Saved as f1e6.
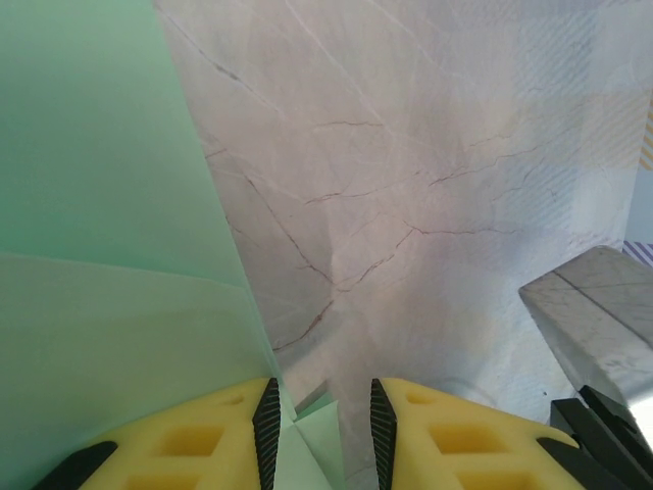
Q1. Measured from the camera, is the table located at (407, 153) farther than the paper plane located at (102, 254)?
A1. yes

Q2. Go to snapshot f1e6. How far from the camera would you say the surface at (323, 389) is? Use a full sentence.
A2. In camera coordinates, the surface at (323, 389) has a depth of 11 cm.

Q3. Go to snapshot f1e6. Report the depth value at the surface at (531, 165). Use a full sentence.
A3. The z-distance from the camera to the surface at (531, 165) is 19 cm.

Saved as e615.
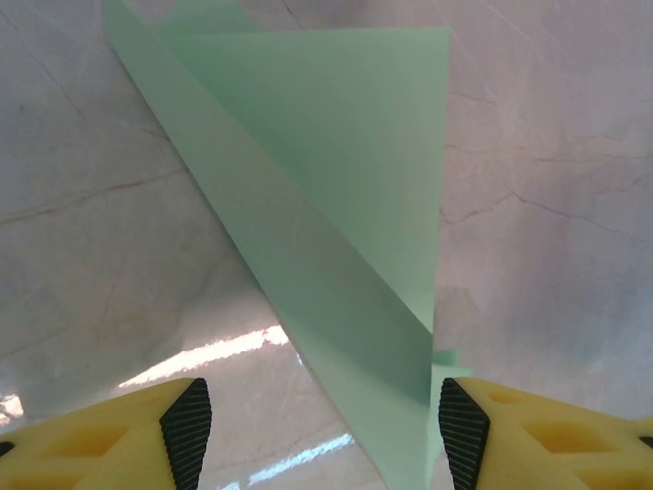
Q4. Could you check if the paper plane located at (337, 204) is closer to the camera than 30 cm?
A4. yes

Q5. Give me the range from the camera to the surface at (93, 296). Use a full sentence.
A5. The surface at (93, 296) appears at a camera distance of 9 cm.

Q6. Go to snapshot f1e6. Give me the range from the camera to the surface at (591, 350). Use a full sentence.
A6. The surface at (591, 350) appears at a camera distance of 7 cm.

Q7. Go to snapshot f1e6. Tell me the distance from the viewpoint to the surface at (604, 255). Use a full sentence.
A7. The distance from the camera to the surface at (604, 255) is 9 cm.

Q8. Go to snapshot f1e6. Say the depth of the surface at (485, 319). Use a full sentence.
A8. The distance from the camera to the surface at (485, 319) is 19 cm.

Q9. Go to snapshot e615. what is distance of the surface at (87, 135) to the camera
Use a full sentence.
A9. From where the picture was taken, the surface at (87, 135) is about 9 cm away.

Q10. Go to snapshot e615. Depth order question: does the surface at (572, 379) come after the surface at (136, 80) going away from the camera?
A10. yes

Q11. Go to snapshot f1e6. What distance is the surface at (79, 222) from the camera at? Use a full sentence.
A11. The surface at (79, 222) appears at a camera distance of 6 cm.

